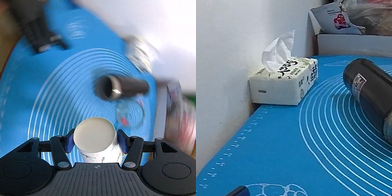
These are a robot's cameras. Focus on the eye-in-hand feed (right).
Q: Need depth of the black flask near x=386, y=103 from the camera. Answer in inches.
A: 9.4 inches
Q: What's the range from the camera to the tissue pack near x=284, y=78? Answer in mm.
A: 360 millimeters
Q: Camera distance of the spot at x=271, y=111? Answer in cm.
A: 36.2 centimeters
